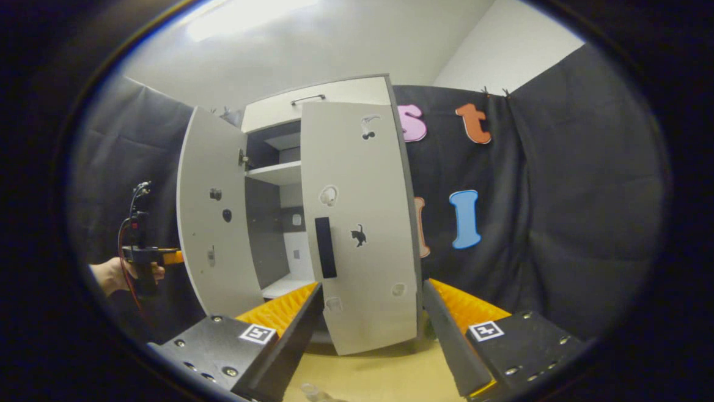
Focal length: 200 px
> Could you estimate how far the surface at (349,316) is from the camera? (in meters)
Approximately 0.440 m.
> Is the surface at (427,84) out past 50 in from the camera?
yep
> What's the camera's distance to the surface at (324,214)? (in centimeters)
Roughly 46.2 cm from the viewpoint.
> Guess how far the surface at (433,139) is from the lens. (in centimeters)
92.0 cm, roughly.
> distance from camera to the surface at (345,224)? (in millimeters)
About 462 mm.
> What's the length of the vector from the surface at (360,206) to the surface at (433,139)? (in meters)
Just about 0.708 m.
